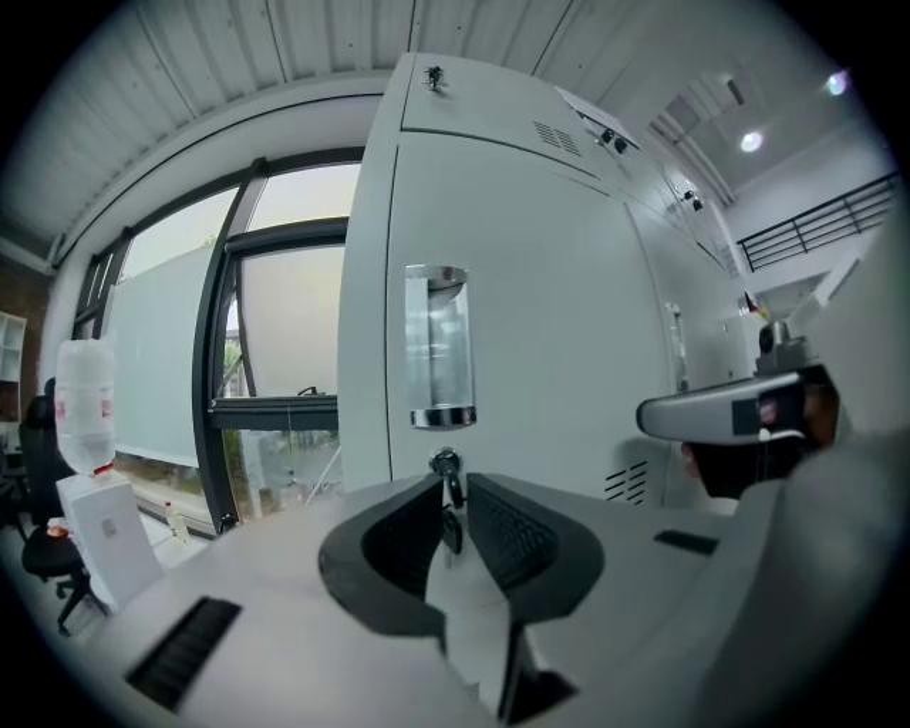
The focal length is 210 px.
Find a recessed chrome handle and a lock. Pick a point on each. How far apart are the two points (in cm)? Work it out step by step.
Recessed chrome handle: at (435, 347), depth ≈ 13.4 cm
Lock: at (444, 462), depth ≈ 12.3 cm
Gap in the image plane ≈ 7.0 cm
Depth gap = 13.4 - 12.3 = 1.1 cm
Total distance = √(gap in the image plane² + depth gap²) = √(7.0² + 1.1²) = 7.1 cm
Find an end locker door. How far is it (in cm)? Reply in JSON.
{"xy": [541, 329], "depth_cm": 15.0}
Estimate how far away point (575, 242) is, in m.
0.168
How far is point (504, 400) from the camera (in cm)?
13.9
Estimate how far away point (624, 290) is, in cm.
17.6
